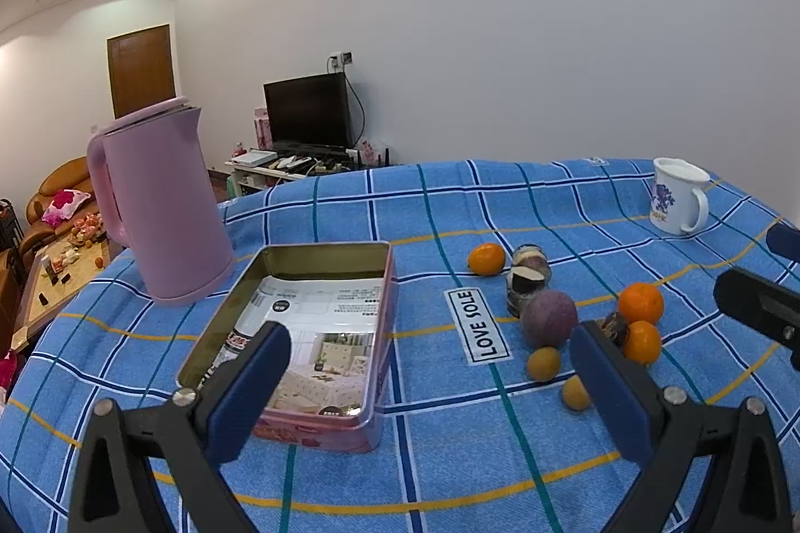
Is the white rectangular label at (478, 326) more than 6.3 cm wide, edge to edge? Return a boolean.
False

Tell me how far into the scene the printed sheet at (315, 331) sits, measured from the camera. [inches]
Roughly 11.4 in

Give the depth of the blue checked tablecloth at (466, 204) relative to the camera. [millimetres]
Roughly 470 mm

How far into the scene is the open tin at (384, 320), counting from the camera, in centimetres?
Roughly 25.4 cm

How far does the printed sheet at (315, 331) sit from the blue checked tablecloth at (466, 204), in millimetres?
Roughly 273 mm

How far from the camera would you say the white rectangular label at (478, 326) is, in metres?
Roughly 0.288 m

